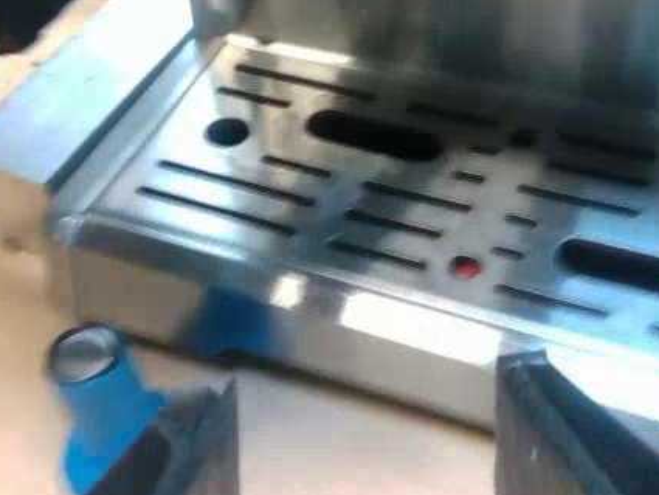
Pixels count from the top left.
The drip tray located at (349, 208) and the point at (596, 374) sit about 0.104 m from each other.
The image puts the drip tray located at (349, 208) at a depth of 0.338 m.
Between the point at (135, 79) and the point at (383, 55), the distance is 0.108 m.
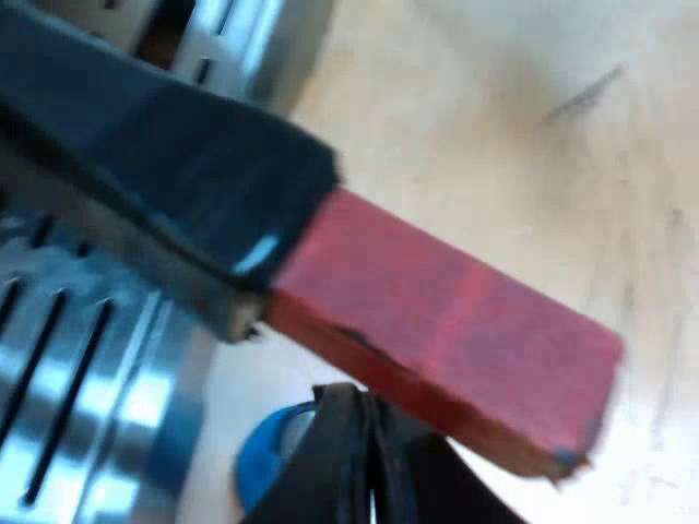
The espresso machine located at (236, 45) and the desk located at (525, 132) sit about 0.160 m from each other.
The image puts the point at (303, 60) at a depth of 0.335 m.
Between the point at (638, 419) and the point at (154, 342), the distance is 0.207 m.
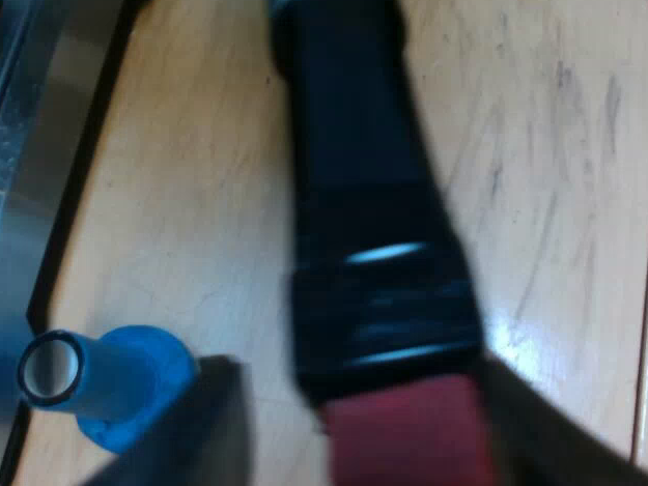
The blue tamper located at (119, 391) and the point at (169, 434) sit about 0.143 m from each other.
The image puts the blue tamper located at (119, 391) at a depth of 0.220 m.
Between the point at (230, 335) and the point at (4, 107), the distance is 0.126 m.
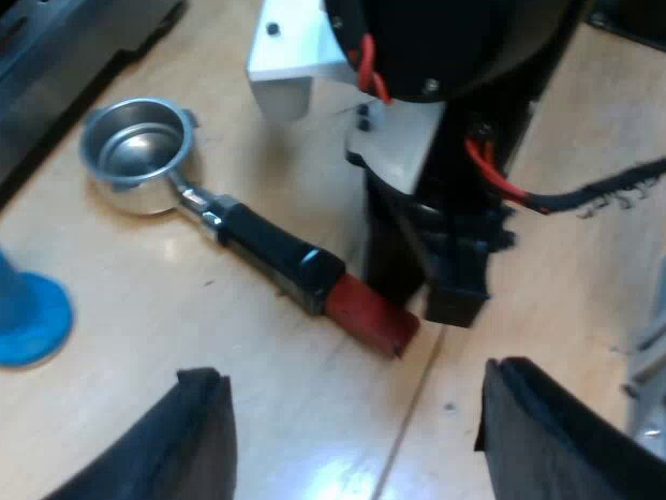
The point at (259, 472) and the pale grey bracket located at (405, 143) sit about 0.166 m from each other.
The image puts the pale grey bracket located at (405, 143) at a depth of 0.239 m.
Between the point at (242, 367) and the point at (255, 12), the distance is 0.266 m.
